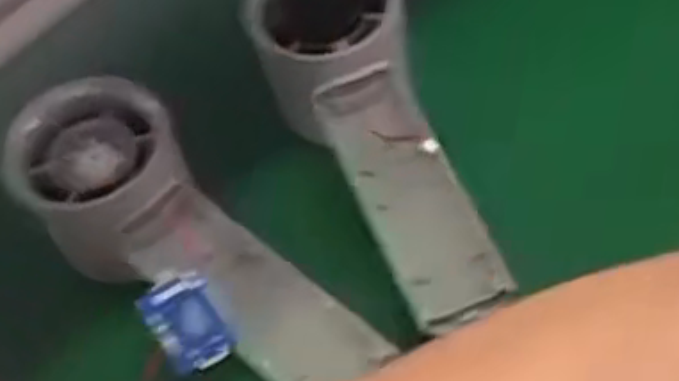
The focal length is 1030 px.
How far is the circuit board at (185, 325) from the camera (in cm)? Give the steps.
Edge pixels: (163, 280), (209, 370)
Actual size ≈ 3.3 cm
Apparent size = √((209 − 163)² + (370 − 280)²) = 101 px
Depth = focal length × actual size ÷ apparent size = 1030 × 3.3 ÷ 101 = 33.7 cm
